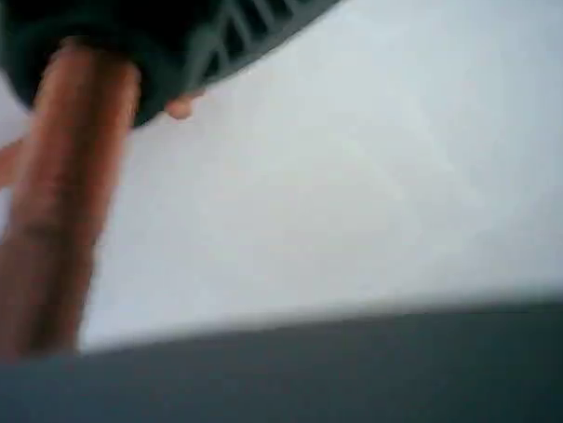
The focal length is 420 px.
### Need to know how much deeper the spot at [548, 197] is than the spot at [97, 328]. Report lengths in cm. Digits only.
4.3

